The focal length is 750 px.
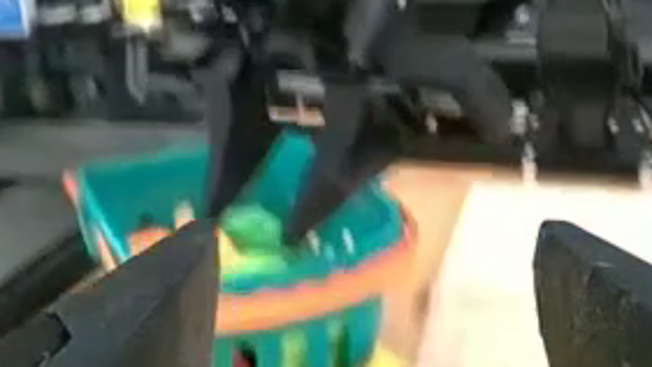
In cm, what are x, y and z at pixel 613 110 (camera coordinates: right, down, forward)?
(27.4, -7.0, 71.5)

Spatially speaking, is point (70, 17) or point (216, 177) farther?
point (70, 17)

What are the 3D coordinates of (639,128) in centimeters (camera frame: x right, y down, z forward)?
(31.0, -5.5, 74.6)

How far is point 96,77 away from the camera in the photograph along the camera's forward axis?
3665mm

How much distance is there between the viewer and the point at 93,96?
3.696 m

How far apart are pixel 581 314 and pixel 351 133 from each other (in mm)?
250

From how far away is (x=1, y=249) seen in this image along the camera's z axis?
2562 mm

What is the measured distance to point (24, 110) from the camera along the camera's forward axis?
3780 millimetres

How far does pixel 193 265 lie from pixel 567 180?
67.2 cm

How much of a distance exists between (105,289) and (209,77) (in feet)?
1.036

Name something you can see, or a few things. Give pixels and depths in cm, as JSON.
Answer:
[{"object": "container", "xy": [258, 317], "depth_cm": 37.8}]

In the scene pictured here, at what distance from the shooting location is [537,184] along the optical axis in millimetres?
705

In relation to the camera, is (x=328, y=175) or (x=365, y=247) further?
(x=365, y=247)

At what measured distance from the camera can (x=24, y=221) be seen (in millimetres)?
2770

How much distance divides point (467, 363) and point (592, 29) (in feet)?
1.200

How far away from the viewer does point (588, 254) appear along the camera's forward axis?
3.59 inches

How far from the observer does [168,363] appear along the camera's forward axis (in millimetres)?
83

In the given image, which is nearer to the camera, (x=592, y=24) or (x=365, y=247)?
(x=365, y=247)
